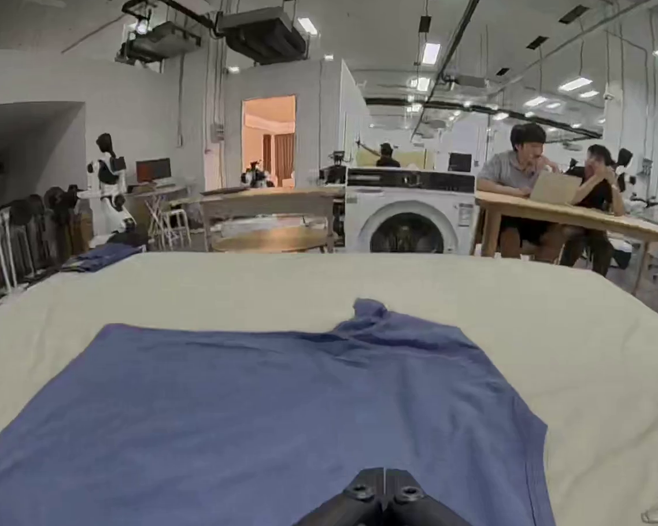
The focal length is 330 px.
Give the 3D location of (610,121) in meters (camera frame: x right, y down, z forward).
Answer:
(5.119, -3.101, 4.413)

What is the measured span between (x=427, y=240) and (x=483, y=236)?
0.920 ft

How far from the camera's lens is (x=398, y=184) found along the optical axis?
1.413m

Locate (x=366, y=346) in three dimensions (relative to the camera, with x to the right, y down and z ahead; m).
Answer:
(0.050, 0.112, 0.430)

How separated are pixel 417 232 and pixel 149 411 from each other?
1.352 metres

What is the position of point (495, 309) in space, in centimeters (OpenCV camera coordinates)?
(33.0, 8.5, 59.0)

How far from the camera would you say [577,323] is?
0.518 metres

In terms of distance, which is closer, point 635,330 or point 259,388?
point 259,388

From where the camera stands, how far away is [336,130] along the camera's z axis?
607.2 centimetres

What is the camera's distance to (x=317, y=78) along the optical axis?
5823 mm

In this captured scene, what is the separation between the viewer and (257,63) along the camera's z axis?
19.466 feet

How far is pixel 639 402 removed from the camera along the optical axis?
277 millimetres

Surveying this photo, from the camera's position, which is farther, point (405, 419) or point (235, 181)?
point (235, 181)

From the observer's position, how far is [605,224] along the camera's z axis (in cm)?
124.9

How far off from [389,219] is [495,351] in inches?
43.34

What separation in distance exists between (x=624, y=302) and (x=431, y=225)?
92.4cm

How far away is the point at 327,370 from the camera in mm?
401

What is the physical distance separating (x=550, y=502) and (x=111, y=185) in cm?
435.4

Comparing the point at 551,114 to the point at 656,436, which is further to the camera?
the point at 551,114

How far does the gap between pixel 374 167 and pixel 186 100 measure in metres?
5.727

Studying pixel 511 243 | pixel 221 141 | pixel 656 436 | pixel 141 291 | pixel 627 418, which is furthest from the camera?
pixel 221 141

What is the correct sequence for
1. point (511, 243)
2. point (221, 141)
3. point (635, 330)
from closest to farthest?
point (635, 330) < point (511, 243) < point (221, 141)

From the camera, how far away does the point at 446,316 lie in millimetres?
566
